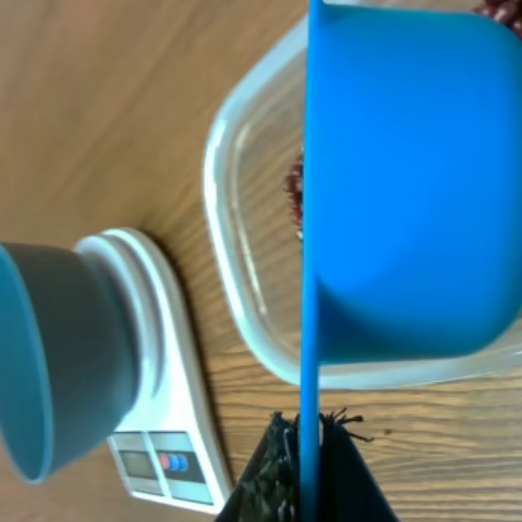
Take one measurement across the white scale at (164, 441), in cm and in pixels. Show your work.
Physical size ≈ 21.6 cm
Opposite edges: (109, 230), (181, 507)
Size in pixels = sqrt((181 - 109)^2 + (507 - 230)^2) = 286 px
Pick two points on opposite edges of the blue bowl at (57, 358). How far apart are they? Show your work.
Physical size ≈ 13.7 cm
Opposite edges: (27, 245), (82, 453)
Size in pixels = sqrt((82 - 27)^2 + (453 - 245)^2) = 215 px
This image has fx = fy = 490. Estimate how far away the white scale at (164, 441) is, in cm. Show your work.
Depth = focal length * physical size / size in pixels = 490 * 21.6 / 286 = 37.0 cm
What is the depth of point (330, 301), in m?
0.09
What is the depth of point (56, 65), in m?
0.48
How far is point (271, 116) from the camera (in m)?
0.18
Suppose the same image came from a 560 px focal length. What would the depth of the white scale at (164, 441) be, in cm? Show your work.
Depth = focal length * physical size / size in pixels = 560 * 21.6 / 286 = 42.3 cm
